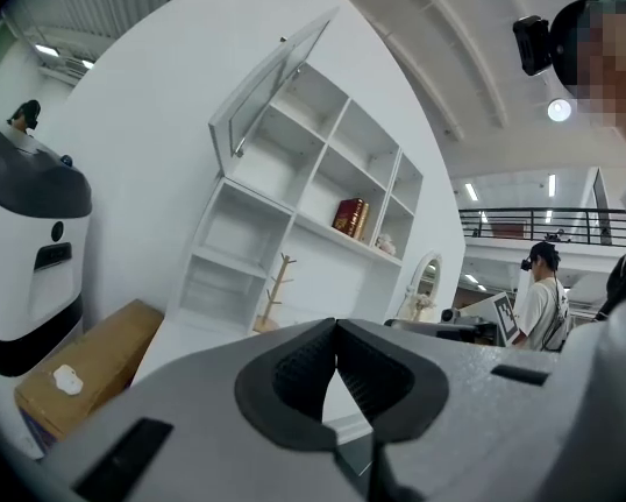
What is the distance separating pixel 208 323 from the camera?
742 millimetres

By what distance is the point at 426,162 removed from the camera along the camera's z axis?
134.3cm

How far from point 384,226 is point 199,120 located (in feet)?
3.81

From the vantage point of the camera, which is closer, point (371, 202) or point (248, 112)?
point (248, 112)

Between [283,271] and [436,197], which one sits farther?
[436,197]

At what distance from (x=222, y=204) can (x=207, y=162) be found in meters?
0.20

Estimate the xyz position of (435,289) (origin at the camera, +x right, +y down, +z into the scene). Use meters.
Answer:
(1.249, 0.423, 1.547)

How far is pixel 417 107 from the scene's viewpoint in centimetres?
123.3

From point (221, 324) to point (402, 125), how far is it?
1.86 m

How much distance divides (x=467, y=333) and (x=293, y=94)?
1.13 m

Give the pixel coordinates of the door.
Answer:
(270,92)

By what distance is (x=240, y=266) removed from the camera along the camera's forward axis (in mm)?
572

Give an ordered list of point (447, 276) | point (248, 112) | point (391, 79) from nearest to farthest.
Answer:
point (248, 112) → point (391, 79) → point (447, 276)

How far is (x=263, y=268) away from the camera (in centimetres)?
68.4

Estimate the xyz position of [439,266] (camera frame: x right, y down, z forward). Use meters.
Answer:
(1.266, 0.177, 1.515)

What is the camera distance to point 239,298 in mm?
793

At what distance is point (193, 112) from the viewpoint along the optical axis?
577mm

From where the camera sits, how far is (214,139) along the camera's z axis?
0.27 meters
